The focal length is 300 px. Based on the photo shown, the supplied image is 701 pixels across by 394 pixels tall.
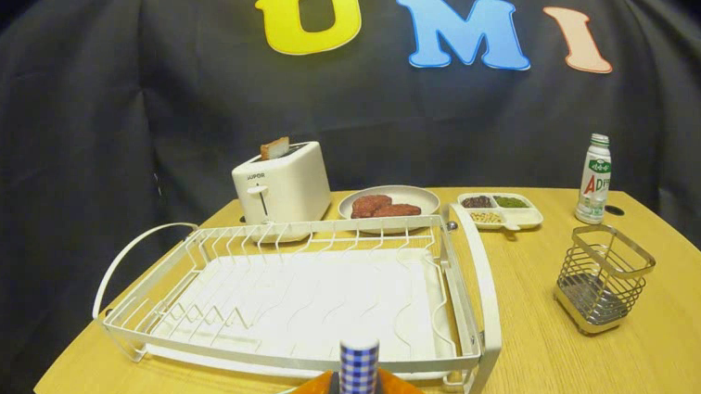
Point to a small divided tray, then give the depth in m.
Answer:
[500,209], 0.523 m

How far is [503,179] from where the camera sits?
0.779 m

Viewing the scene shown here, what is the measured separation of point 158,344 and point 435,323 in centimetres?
29.1

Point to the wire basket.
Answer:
[603,278]

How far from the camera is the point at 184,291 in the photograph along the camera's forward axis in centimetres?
38.9

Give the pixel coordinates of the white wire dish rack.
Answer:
[484, 298]

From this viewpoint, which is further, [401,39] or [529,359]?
[401,39]

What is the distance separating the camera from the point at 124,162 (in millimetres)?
749

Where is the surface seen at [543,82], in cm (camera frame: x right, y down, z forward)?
(52.0, -40.5, 66.8)

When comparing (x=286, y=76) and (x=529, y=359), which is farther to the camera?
(x=286, y=76)

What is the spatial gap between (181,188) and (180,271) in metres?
0.571

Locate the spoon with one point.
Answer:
[359, 373]

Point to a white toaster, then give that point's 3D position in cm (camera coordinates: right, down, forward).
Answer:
(281, 183), at (-11.2, -2.9, 49.0)

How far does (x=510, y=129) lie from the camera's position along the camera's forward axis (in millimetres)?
736

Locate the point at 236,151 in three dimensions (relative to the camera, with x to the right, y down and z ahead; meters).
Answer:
(-0.336, -0.168, 0.862)

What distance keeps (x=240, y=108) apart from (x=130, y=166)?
1.319 ft

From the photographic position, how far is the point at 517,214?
49.2 centimetres

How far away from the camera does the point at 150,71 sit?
78.3cm

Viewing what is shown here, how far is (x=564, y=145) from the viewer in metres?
0.701

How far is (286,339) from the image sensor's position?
282 millimetres

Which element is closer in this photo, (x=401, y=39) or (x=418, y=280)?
(x=418, y=280)

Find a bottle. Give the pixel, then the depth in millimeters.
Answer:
(594, 180), 418 millimeters

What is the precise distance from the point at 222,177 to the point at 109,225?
15.73 inches
